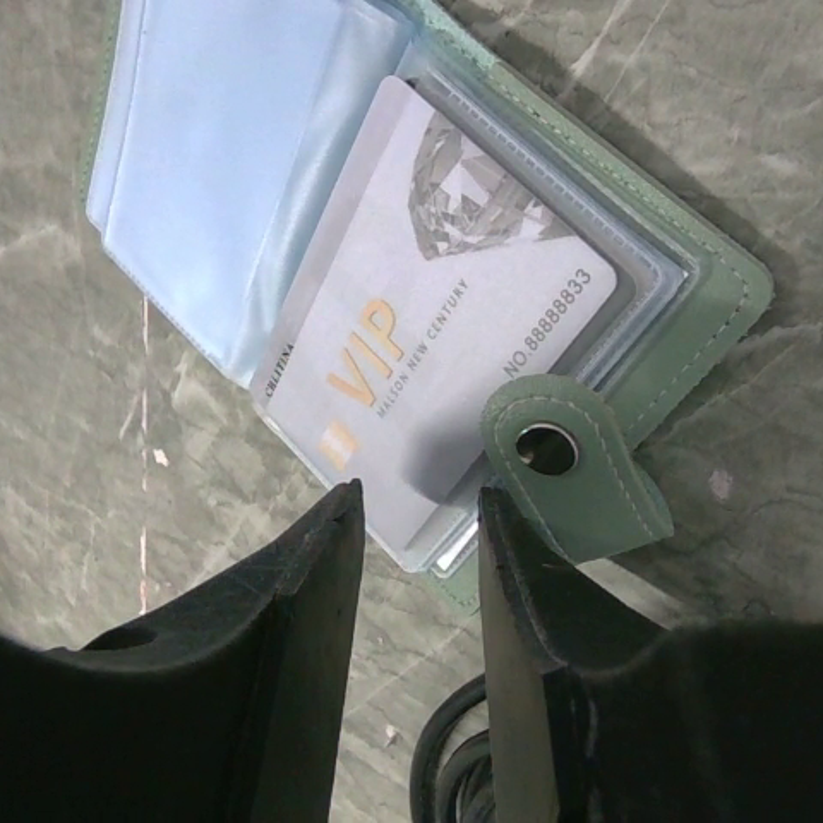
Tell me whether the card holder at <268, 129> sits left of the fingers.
Yes
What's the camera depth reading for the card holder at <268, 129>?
Roughly 0.151 m from the viewpoint.
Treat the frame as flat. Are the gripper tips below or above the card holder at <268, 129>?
In the frame, the gripper tips are below the card holder at <268, 129>.
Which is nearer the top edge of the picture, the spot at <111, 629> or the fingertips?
The fingertips are nearer the top of the picture than the spot at <111, 629>.
